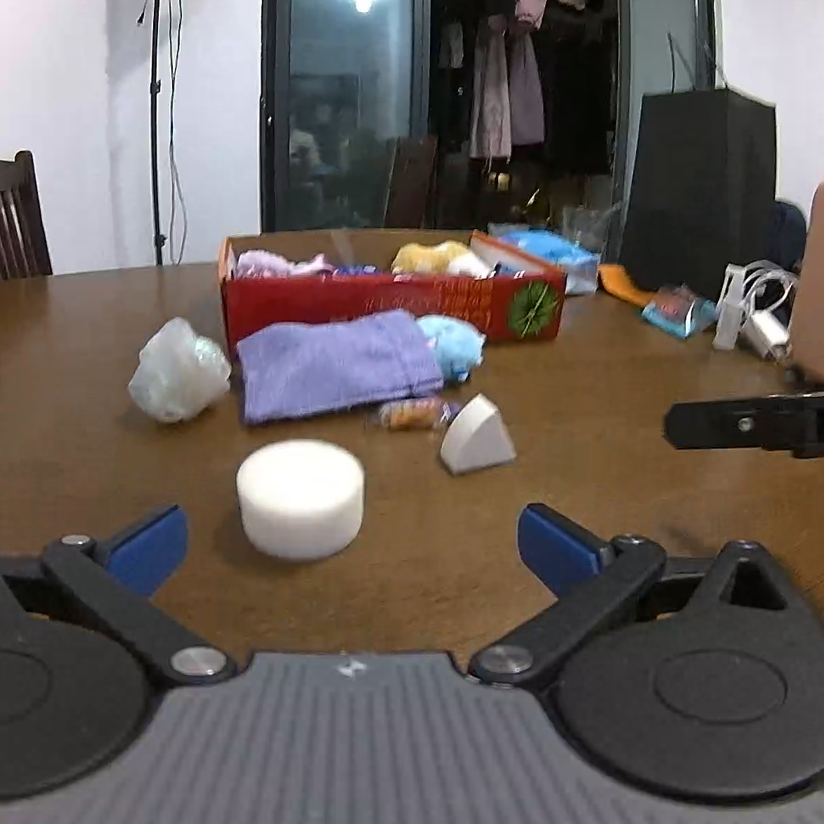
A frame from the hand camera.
Pushing the purple cloth pouch to the white round sponge near [299, 498] moves it, in depth from the camera, closer
With the white wedge sponge near [477, 438] as reference, camera depth of the black speaker: farther.
Which way the black speaker moves to reach the white wedge sponge near [477, 438], left or right in the image: left.
With the blue plush as the reference, the white round sponge near [299, 498] lies to the left in the picture.
The black speaker, when compared with the purple cloth pouch in the photo, sits on the right.
